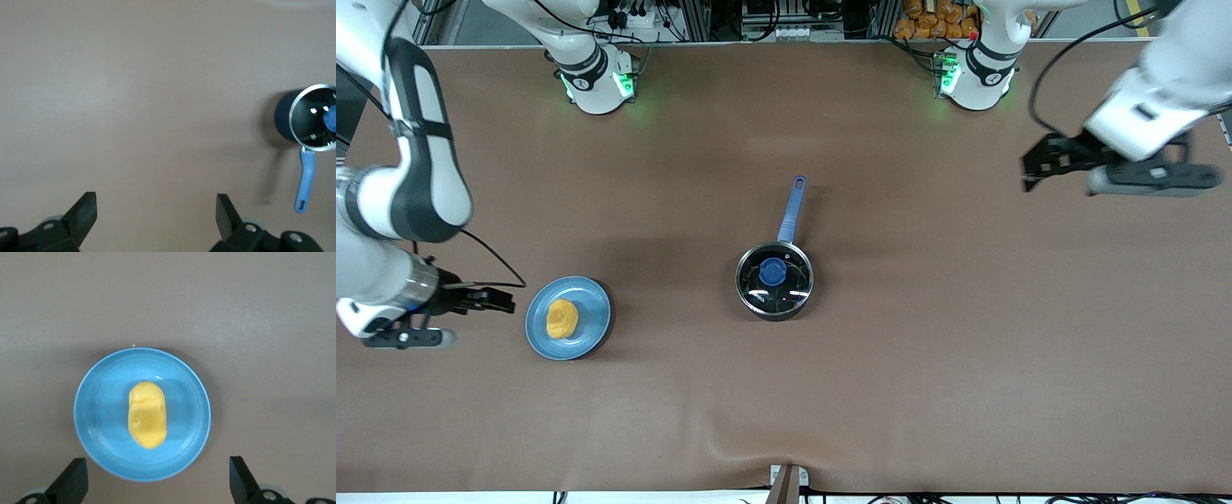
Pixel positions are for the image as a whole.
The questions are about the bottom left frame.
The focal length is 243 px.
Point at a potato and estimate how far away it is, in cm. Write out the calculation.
Location: (147, 413)
Endpoints: (147, 381), (147, 448)
Apparent size = 448 − 381 = 67 px
Actual size ≈ 8.8 cm
Distance from the camera = focal length × actual size / apparent size = 243 × 8.8 / 67 = 31.9 cm
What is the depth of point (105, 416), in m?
0.361
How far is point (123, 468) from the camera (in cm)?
36.2
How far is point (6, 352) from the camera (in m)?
0.363
